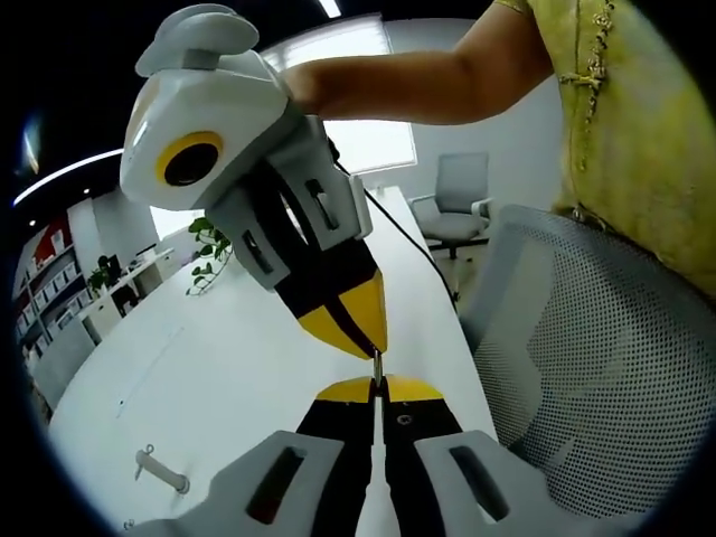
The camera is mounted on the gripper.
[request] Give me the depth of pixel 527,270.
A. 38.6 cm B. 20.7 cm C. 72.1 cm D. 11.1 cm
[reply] B.
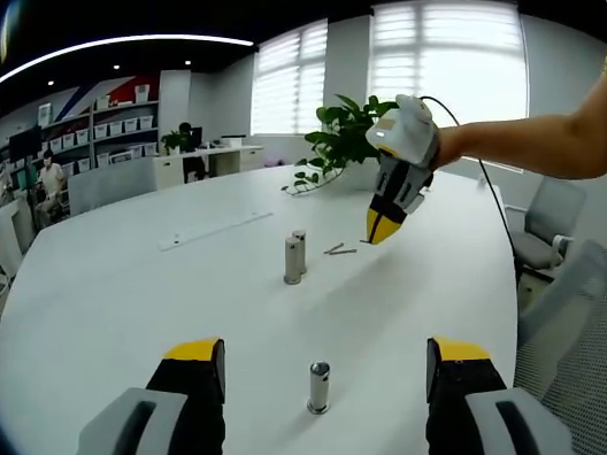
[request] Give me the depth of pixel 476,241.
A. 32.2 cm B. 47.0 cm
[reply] B.
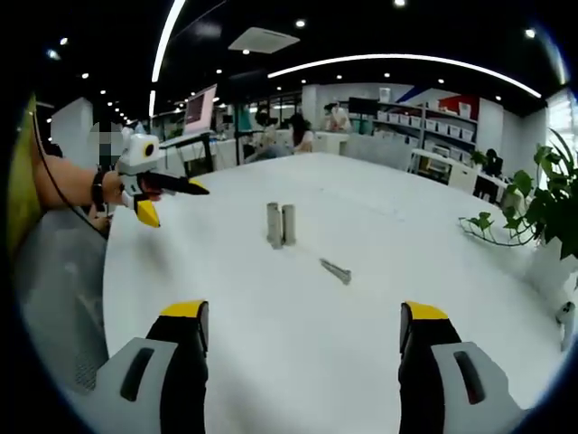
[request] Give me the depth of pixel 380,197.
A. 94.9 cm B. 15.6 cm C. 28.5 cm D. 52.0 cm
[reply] D.
